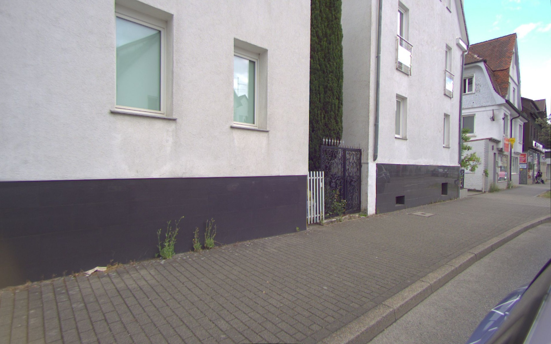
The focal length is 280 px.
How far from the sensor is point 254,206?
5209 mm

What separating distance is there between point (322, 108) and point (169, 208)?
4804mm

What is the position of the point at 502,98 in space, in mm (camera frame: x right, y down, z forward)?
(15905, -4684, 19660)

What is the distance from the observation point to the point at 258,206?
526cm

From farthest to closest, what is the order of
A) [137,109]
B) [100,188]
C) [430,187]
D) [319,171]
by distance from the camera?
[430,187] → [319,171] → [137,109] → [100,188]

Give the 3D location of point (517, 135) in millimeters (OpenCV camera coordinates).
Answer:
(21421, -2775, 24868)

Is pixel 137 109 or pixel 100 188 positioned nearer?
pixel 100 188

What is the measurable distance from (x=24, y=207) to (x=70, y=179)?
495mm

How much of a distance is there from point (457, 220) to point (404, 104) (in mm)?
4071

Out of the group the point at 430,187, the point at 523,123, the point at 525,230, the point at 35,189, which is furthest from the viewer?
the point at 523,123

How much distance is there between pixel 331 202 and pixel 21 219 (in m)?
6.29

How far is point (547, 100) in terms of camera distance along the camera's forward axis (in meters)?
42.1

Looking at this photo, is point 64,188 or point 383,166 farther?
point 383,166

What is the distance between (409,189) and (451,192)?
14.8 ft

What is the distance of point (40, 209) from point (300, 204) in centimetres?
431

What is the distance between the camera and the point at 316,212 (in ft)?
22.5

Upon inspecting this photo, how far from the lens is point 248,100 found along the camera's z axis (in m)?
5.47

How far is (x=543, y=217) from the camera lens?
868 centimetres

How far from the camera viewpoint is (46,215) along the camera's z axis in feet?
10.6

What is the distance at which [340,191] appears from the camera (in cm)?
759

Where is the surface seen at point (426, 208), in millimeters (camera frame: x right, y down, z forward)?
(5325, 1311, 9830)

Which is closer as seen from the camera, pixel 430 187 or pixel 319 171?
pixel 319 171

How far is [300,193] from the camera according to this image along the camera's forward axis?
600 centimetres
